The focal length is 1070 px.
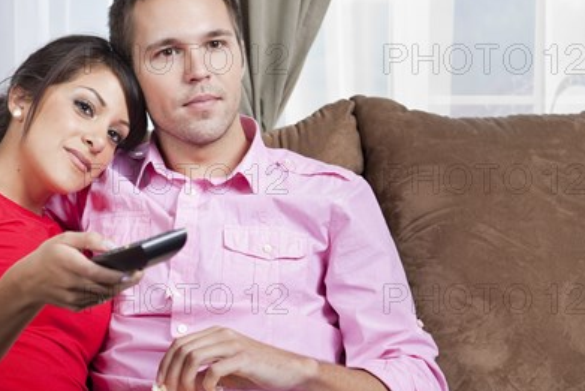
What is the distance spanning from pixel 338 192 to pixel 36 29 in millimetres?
1392

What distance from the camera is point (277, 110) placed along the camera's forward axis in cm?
284

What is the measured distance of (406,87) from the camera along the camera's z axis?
314 cm

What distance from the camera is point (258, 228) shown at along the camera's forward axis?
1.84 meters

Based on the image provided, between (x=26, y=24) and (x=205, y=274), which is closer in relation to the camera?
(x=205, y=274)

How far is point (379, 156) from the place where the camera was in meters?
2.17

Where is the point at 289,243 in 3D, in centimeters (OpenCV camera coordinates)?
(-1, 8, 183)

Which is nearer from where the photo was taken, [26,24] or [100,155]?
[100,155]

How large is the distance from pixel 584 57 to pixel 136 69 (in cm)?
176

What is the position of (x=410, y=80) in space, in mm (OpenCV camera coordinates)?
(342, -333, 3145)

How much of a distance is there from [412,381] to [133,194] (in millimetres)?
569

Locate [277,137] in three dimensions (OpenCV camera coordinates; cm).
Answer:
(-3, -12, 219)

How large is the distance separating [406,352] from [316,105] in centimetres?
146

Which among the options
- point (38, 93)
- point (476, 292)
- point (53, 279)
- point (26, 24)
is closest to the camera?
point (53, 279)

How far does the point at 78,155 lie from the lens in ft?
5.60

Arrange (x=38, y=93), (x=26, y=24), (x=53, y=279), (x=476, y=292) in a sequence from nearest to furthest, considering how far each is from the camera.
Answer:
1. (x=53, y=279)
2. (x=38, y=93)
3. (x=476, y=292)
4. (x=26, y=24)

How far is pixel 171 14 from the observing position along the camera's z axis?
75.3 inches

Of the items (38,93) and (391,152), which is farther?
(391,152)

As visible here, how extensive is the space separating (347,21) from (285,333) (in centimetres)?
156

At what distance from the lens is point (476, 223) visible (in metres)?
2.09

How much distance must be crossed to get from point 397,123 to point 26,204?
82cm

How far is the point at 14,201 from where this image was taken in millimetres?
1695

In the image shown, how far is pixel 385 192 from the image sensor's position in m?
2.14
